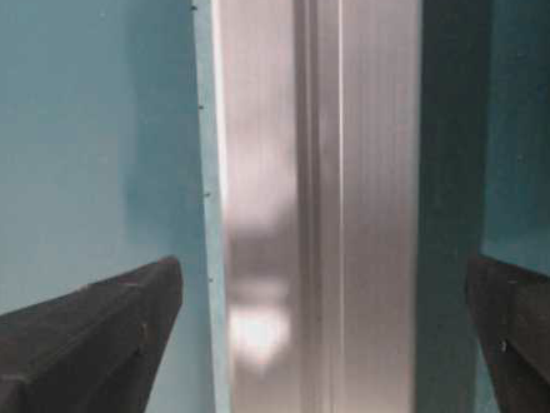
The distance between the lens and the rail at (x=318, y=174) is 12.5 cm.
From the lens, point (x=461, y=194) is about 18.0 cm away.
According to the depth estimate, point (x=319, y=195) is 12.7 cm from the camera.
